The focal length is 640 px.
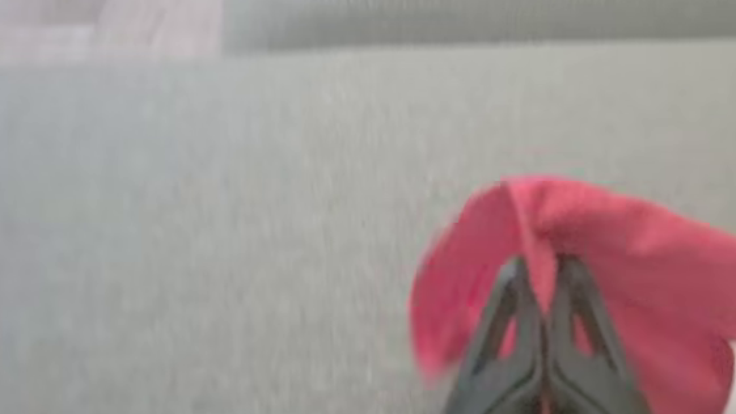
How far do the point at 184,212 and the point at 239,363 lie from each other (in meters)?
0.08

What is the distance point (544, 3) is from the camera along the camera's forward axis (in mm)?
520

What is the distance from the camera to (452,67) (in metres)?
0.35

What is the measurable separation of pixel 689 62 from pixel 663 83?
35 millimetres

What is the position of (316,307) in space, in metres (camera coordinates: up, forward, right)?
(-0.033, 0.225, -0.016)

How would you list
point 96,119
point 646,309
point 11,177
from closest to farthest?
point 646,309 → point 11,177 → point 96,119

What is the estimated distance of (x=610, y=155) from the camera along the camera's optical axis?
0.28m

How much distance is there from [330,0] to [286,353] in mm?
370

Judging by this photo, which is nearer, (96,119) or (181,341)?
(181,341)

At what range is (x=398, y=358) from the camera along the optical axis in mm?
206

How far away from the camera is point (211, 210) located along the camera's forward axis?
0.879 ft

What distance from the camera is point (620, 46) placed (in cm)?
36.5

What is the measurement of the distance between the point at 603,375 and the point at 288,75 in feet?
0.98

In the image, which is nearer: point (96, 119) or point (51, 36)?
point (96, 119)

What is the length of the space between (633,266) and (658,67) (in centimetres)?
28.7

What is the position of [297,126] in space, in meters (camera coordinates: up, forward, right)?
(0.037, 0.311, -0.030)

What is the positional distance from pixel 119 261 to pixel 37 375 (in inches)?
1.86

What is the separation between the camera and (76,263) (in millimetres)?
253

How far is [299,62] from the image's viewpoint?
363mm

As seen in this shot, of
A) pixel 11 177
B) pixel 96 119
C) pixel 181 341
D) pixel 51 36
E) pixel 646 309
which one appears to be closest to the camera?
pixel 646 309

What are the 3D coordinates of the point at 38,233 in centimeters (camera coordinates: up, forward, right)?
(-1.0, 26.7, -11.5)

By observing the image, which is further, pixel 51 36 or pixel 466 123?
pixel 51 36

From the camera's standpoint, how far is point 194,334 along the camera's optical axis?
222 millimetres
